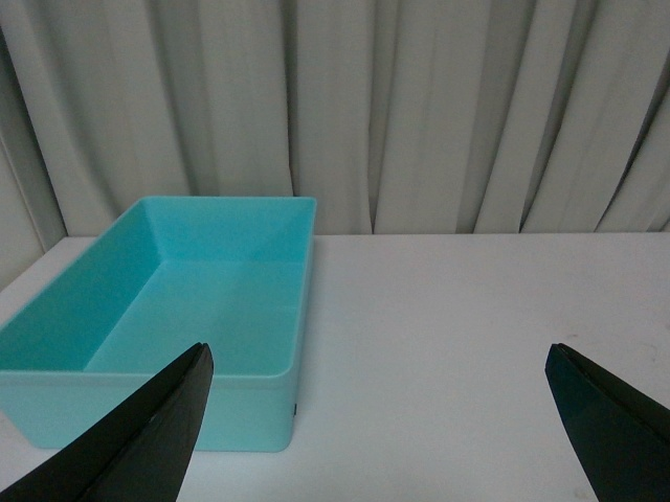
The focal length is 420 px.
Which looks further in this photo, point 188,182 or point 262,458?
point 188,182

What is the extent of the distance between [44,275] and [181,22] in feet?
1.271

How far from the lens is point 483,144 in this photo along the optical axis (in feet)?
1.938

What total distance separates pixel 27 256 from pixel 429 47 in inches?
24.03

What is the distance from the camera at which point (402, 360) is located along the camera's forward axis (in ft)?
1.464

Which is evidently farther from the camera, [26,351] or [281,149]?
[281,149]

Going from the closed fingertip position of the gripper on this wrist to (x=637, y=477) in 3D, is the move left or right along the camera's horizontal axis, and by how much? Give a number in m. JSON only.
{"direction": "right", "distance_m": 0.046}

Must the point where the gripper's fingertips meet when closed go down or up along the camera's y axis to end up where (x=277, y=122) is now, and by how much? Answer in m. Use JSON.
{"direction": "up", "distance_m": 0.198}

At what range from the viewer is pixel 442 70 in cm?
52.7

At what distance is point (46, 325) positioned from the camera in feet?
1.261

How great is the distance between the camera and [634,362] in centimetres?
44.5

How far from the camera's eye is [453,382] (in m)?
0.422

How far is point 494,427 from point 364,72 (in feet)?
1.389

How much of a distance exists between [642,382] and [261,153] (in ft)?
1.692

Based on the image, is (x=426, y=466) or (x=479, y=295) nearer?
(x=426, y=466)

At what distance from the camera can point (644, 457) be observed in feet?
0.240

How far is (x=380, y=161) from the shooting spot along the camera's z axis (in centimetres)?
59.6

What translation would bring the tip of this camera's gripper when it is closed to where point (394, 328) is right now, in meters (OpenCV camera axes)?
(0.061, 0.063, 0.387)

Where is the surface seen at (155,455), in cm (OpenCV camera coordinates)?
(-3.3, 3.6, 7.5)

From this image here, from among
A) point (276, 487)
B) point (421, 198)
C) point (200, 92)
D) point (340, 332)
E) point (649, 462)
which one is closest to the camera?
point (649, 462)

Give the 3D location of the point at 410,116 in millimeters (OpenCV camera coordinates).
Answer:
(102, -188, 557)

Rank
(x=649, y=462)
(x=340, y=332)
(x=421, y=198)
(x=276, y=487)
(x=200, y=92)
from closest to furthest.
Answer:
(x=649, y=462)
(x=276, y=487)
(x=340, y=332)
(x=200, y=92)
(x=421, y=198)

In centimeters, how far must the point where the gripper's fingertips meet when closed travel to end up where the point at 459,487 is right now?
29.6

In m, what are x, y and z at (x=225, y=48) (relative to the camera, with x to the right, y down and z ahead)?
(-0.132, -0.252, 0.501)

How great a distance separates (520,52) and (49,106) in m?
0.605

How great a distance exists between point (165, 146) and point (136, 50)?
11.8 cm

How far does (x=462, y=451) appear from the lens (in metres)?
0.358
